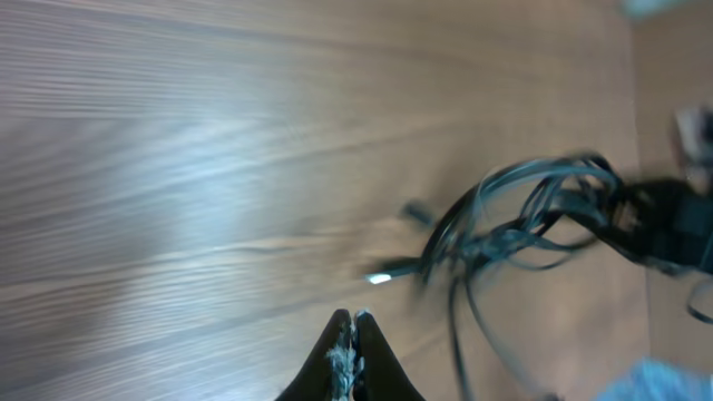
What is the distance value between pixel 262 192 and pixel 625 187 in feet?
1.071

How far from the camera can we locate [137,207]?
1.021 ft

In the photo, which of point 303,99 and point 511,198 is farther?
point 511,198

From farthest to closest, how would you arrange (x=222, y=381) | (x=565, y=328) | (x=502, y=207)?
(x=565, y=328), (x=502, y=207), (x=222, y=381)

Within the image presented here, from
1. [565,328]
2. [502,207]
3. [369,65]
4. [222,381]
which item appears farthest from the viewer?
[565,328]

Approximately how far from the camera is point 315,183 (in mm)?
401

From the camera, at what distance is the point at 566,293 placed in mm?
670

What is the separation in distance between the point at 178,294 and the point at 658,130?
3.267 feet

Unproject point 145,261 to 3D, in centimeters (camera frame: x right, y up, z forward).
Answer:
(-18.5, -5.3, 31.4)

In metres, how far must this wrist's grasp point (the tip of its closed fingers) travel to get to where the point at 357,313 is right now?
0.347

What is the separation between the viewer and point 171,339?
0.324 metres

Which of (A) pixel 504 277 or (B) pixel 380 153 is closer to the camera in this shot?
(B) pixel 380 153

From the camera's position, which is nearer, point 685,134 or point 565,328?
point 685,134

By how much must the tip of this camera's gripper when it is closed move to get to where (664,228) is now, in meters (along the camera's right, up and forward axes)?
(0.226, 0.013, 0.167)

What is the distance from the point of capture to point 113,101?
0.992 ft

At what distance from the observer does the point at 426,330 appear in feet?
1.591

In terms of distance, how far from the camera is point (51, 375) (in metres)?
0.279

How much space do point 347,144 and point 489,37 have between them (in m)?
0.321

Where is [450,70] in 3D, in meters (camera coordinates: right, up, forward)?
(0.133, 0.186, 0.516)

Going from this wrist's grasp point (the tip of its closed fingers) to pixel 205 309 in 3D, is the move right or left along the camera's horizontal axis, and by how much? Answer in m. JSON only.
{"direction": "left", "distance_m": 0.142}

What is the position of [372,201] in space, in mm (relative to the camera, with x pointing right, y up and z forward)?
(18, 0, 441)

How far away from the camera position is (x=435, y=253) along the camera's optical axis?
0.493 m

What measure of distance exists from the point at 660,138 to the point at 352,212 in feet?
2.614

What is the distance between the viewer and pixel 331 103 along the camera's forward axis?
413 millimetres

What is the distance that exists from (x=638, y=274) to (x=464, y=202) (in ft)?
2.022

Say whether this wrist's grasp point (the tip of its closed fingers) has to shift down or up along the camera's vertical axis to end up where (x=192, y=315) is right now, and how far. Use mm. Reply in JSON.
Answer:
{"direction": "down", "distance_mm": 73}

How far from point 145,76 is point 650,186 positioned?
0.430 metres
